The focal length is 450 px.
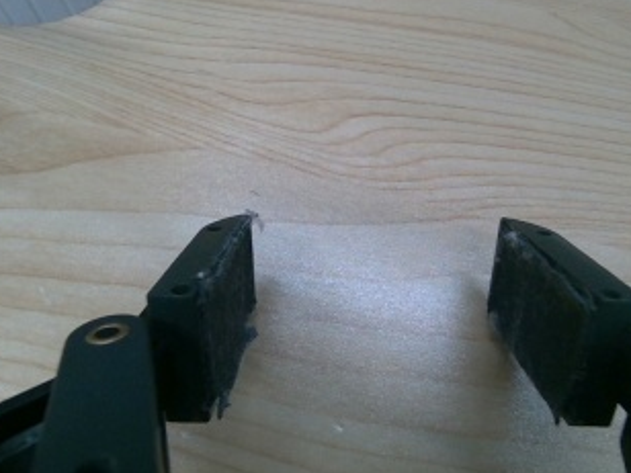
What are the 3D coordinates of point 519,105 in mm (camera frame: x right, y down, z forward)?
(65, -42, 138)

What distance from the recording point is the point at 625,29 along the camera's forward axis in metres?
0.155

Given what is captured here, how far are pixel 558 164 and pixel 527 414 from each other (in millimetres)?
72

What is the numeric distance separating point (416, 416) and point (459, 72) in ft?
0.359

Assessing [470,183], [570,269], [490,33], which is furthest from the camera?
[490,33]

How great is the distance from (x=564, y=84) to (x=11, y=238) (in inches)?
6.70

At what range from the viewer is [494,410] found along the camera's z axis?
9.4 cm

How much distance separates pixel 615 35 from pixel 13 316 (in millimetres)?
206

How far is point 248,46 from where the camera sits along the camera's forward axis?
154 millimetres

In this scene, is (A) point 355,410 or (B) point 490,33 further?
(B) point 490,33

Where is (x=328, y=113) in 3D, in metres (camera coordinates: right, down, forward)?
(0.004, -0.038, 0.138)

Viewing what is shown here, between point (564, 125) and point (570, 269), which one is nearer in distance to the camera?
point (570, 269)

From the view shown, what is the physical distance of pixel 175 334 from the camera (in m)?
0.067

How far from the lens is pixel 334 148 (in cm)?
13.1

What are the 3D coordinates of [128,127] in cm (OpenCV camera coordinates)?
(-5.7, -3.3, 13.7)

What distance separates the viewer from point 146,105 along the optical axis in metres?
0.141

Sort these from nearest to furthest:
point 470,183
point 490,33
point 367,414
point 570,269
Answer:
point 570,269 < point 367,414 < point 470,183 < point 490,33

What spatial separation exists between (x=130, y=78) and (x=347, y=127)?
0.241ft

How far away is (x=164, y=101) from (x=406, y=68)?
0.259 ft

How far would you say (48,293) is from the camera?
0.111m

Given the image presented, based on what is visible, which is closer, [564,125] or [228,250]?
[228,250]

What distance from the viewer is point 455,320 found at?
10.5cm

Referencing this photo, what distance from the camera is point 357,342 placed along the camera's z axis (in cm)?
10.3
